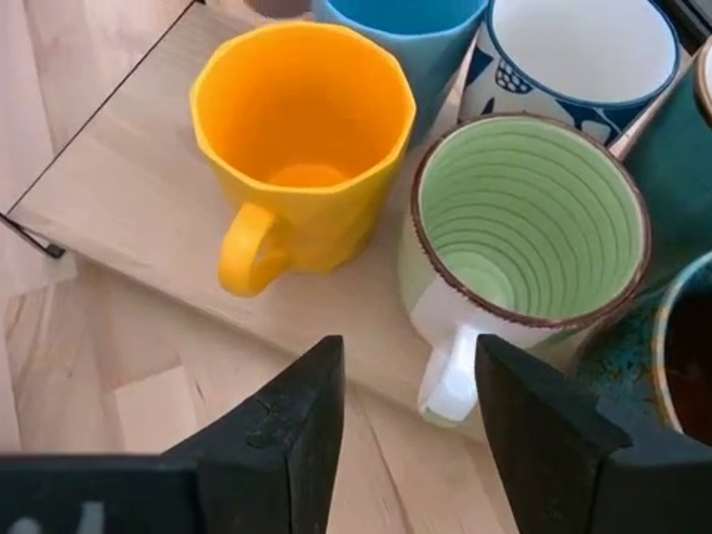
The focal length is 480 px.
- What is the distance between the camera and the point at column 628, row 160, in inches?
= 8.8
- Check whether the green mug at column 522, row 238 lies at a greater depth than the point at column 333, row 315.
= no
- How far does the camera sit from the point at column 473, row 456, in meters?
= 0.278
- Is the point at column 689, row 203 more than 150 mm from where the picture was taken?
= yes
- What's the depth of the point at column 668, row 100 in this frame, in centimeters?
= 20.4
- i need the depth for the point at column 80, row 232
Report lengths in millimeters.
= 274
